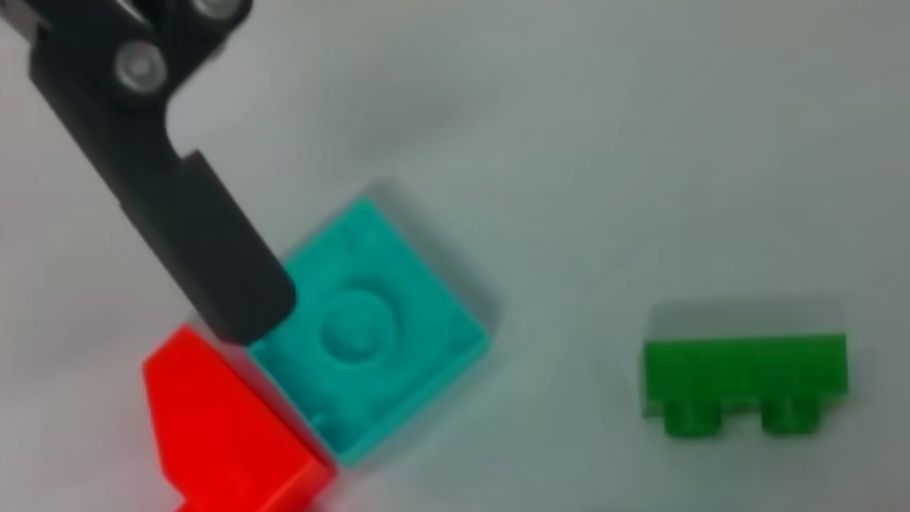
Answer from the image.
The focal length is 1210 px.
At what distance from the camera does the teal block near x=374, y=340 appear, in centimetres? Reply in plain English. Somewhere near 19.8 centimetres.
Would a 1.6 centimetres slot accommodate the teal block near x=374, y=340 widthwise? No
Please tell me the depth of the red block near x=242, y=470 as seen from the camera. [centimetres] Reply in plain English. Estimated at 18.9 centimetres.
